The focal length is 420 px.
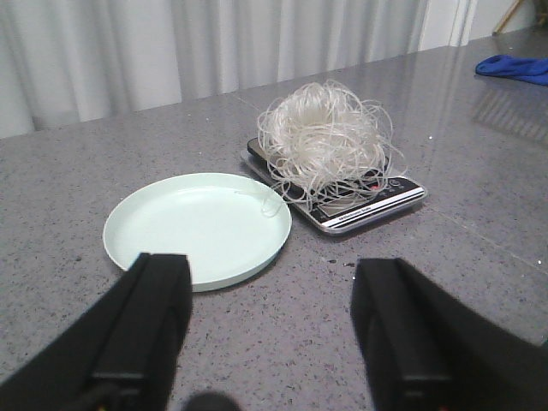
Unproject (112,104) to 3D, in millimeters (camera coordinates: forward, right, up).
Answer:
(725, -278, 142)

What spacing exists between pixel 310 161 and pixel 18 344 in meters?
0.30

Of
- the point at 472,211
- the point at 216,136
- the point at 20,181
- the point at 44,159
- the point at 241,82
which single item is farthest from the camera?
the point at 241,82

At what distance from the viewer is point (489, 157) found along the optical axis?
0.60 m

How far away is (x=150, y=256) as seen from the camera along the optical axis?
0.11 metres

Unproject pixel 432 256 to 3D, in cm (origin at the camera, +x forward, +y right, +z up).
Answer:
(41.0, 15.4, -6.8)

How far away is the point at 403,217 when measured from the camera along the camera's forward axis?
1.523 feet

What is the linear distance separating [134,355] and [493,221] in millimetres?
466

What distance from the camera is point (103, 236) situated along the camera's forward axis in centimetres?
39.4

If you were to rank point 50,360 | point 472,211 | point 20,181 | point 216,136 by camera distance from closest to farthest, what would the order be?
point 50,360 < point 472,211 < point 20,181 < point 216,136

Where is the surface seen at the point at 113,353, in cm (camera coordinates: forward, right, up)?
(7.8, -3.0, -3.1)

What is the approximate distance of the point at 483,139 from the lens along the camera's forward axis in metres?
0.65

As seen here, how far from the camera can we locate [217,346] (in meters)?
0.32

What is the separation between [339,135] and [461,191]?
0.18 metres

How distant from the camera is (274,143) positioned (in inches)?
19.32

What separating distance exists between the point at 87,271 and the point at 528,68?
3.061 feet

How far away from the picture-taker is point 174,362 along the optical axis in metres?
0.10

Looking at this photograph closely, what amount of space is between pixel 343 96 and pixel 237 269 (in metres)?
0.22

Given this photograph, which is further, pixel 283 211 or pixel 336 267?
pixel 283 211

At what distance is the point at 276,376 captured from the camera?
0.30m

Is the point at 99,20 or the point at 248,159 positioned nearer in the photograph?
the point at 248,159

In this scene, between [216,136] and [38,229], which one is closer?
[38,229]

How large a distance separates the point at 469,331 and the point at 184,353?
0.27 m
